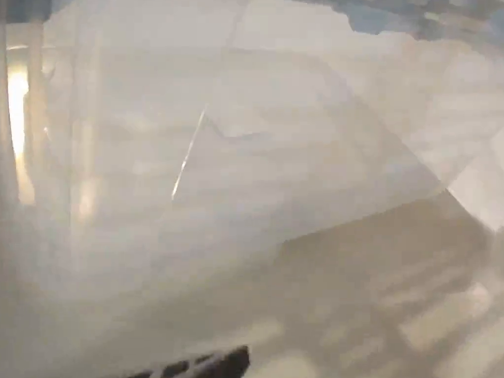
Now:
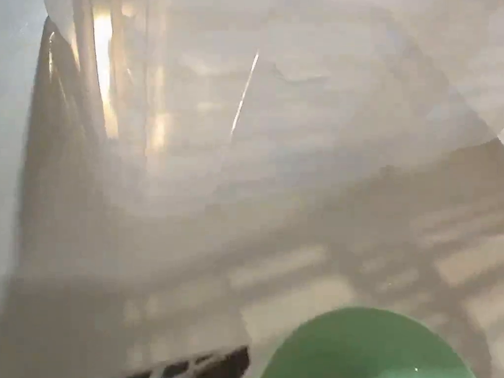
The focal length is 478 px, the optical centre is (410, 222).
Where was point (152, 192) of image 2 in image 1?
[76, 271]
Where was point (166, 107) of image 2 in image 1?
[95, 170]
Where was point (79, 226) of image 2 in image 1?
out of view
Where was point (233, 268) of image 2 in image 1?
[174, 354]
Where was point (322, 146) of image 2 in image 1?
[271, 207]
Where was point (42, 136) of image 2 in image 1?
out of view
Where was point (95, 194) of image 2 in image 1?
[8, 275]
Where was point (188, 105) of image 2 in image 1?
[119, 167]
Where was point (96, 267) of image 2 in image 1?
[13, 362]
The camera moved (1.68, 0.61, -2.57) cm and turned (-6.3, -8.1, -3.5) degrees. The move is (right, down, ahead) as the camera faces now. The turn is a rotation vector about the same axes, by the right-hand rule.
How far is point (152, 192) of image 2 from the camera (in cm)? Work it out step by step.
In image 1: (76, 271)
Lens distortion: too large to triangulate
Depth by eye ≈ 24.7 cm
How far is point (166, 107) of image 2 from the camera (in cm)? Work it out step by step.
In image 1: (95, 170)
Lens distortion: too large to triangulate
Depth by eye ≈ 19.7 cm
